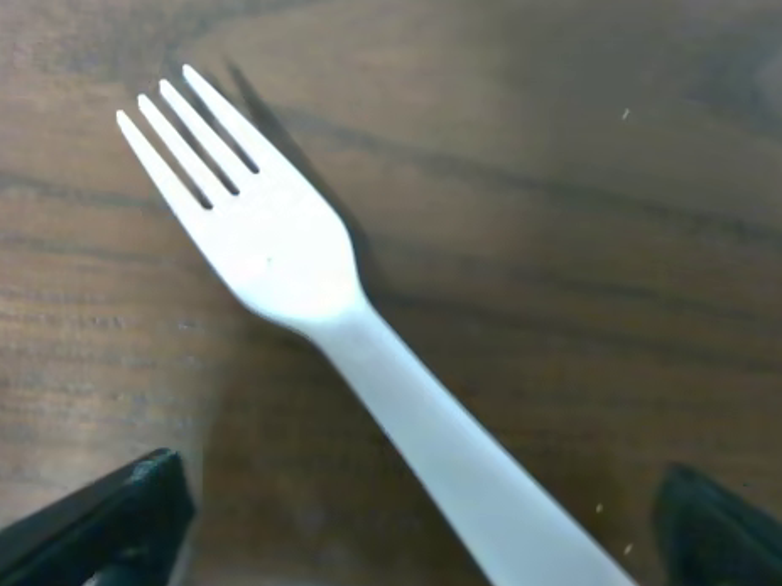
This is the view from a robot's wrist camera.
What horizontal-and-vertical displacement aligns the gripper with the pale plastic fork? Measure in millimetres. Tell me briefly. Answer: I'd say 29 mm to the left and 37 mm up.
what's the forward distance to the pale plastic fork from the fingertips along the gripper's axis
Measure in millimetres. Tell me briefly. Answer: About 36 mm.
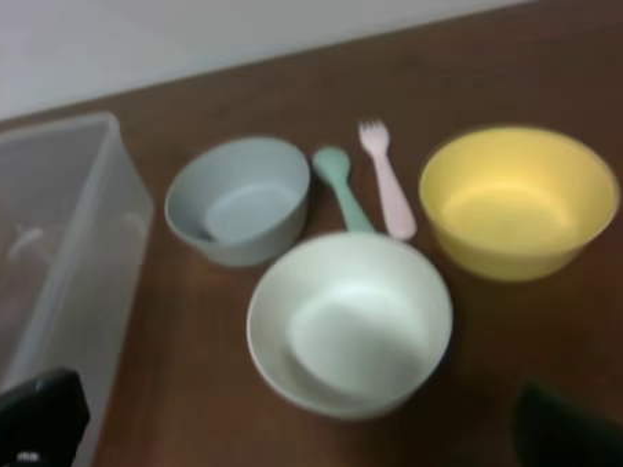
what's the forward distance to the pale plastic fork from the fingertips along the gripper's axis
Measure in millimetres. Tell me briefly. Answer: About 258 mm.
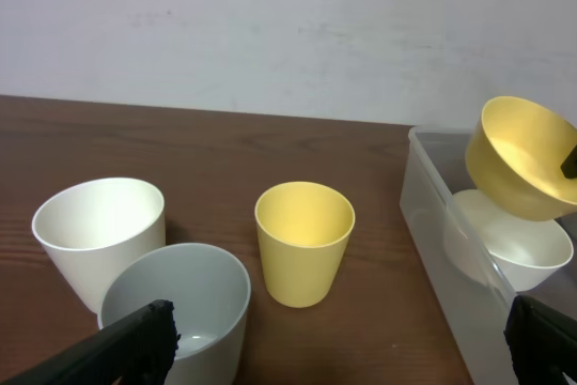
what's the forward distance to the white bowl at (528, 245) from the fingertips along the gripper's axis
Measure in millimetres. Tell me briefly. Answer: About 224 mm.
